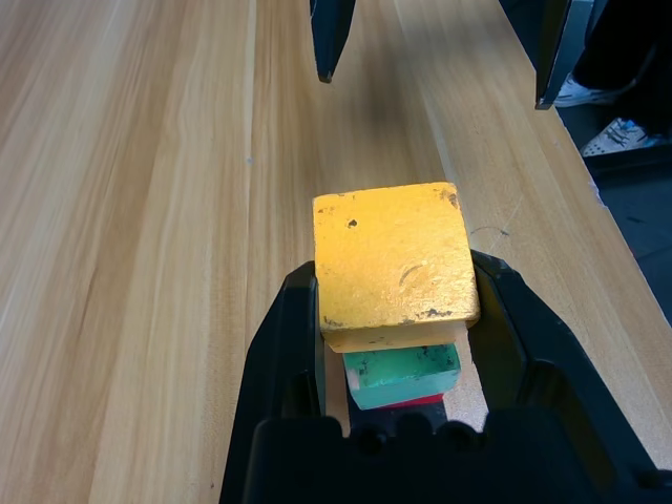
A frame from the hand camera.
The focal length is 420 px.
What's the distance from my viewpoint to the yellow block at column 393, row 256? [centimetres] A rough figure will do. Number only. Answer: 11
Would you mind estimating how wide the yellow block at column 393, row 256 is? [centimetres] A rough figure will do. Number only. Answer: 4
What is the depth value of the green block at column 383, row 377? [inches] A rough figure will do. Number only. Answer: 6
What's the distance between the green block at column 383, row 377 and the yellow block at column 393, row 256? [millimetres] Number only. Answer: 59
